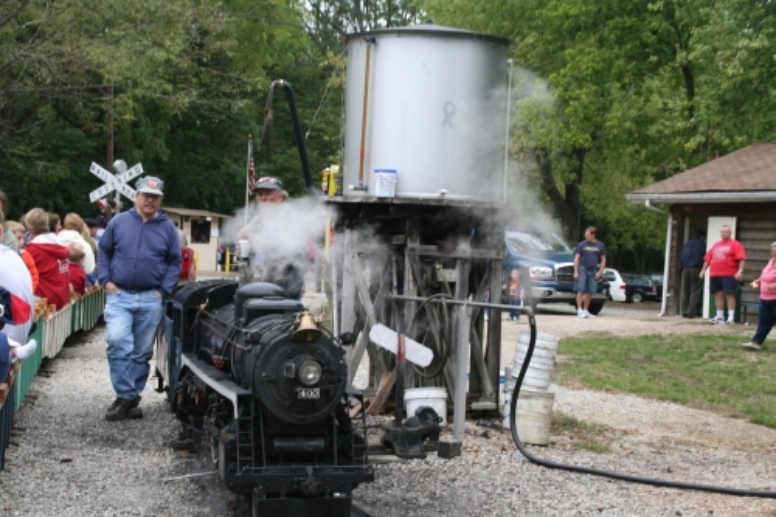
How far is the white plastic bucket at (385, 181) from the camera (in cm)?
842.2
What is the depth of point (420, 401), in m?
7.689
